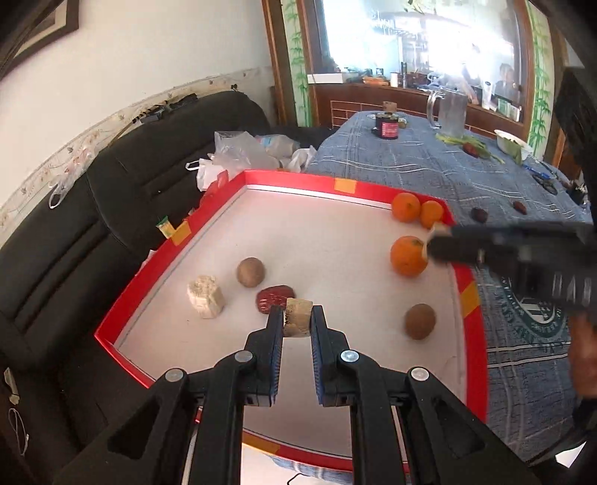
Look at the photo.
Input: depth check: the black jar at [387, 127] vs the beige chunk at [205, 302], which is farther
Reply in plain English.
Output: The black jar, by depth.
Input: In terms of distance to the camera, which is greater: the black sofa at [149, 179] or the tan block at [297, 322]? Reply in plain English.
Output: the black sofa
Input: How much farther from the viewer is point [111, 265] than the red date at [275, 297]? I need it in meters. Reply in plain English.
Output: 0.485 m.
Input: depth from camera for the blue checked cloth at [429, 168]
I need it in meters. Reply in plain English.
Output: Approximately 0.343 m.
Input: Camera distance of point [242, 323]? I need it in meters. Reply in plain English.
Output: Maybe 0.157 m.
Input: What's the z-distance of the red-rimmed tray at [298, 182] from the camera? I need it in meters. Reply in plain English.
Output: The depth is 0.278 m.
